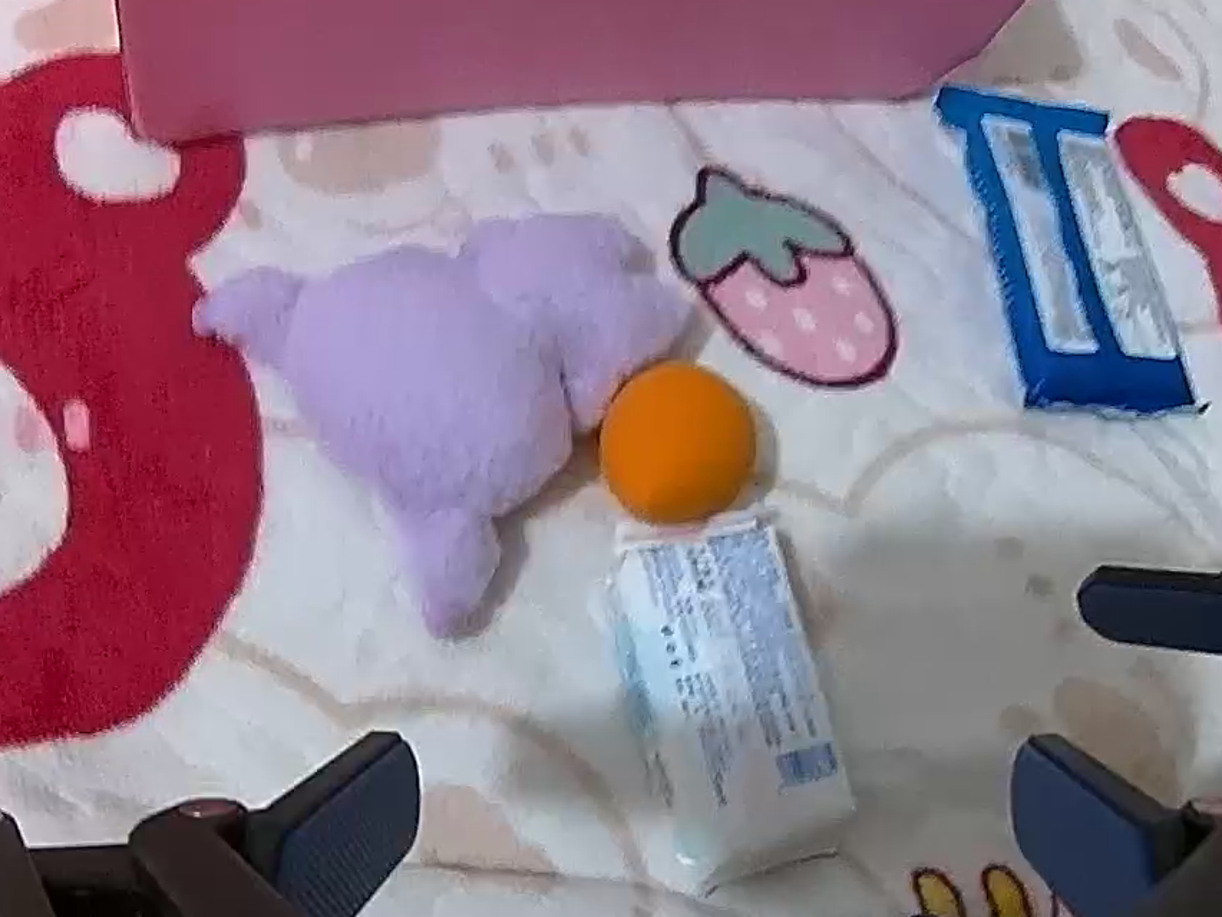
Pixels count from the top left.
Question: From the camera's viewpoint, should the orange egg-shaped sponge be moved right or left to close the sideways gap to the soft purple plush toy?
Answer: left

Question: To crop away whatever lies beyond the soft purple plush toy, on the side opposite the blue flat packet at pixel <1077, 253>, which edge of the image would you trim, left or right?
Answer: left

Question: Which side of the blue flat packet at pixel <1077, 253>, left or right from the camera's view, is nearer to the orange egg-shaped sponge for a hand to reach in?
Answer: left

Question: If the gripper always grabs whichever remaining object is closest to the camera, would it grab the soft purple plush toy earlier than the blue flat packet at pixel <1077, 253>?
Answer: yes

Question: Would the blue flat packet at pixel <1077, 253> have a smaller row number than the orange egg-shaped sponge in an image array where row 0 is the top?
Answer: yes

